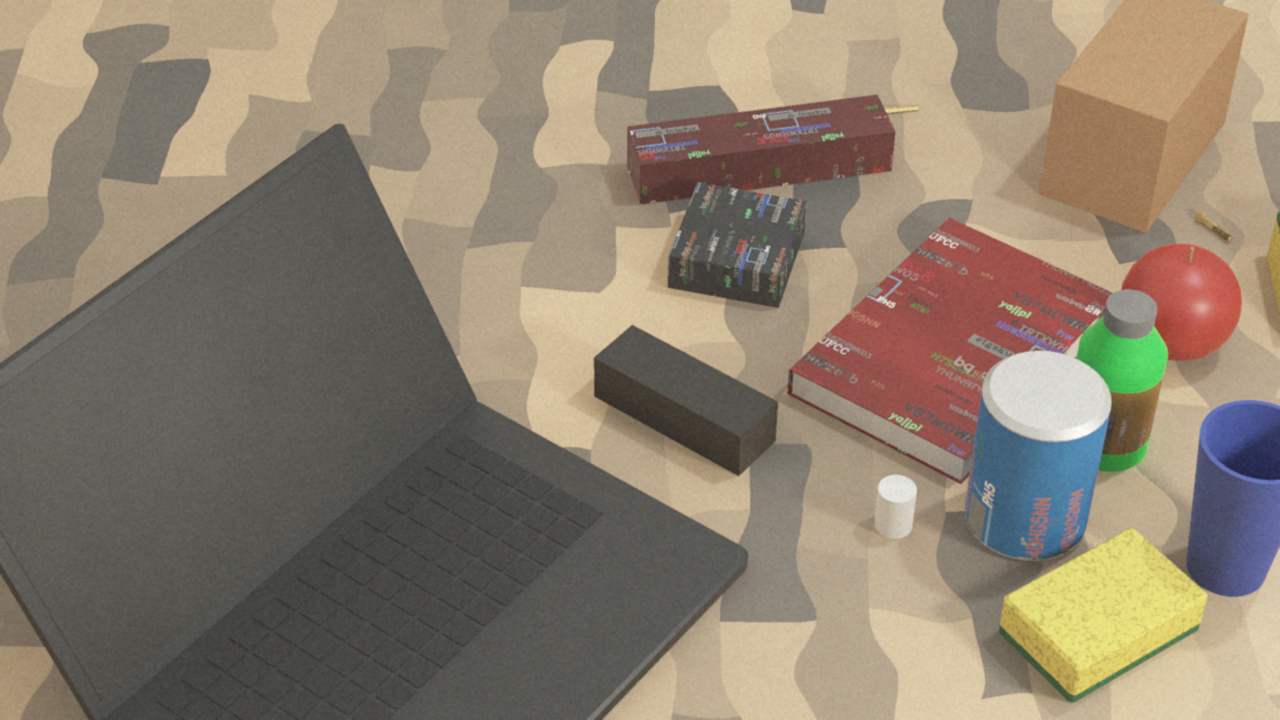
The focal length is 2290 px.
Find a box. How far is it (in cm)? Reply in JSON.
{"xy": [760, 148], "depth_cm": 160.1}
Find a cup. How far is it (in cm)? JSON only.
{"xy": [1235, 501], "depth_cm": 128.6}
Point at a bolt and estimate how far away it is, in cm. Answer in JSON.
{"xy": [1212, 226], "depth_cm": 158.8}
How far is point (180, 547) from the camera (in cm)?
129.8
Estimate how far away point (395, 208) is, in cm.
160.9
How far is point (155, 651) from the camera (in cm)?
128.8
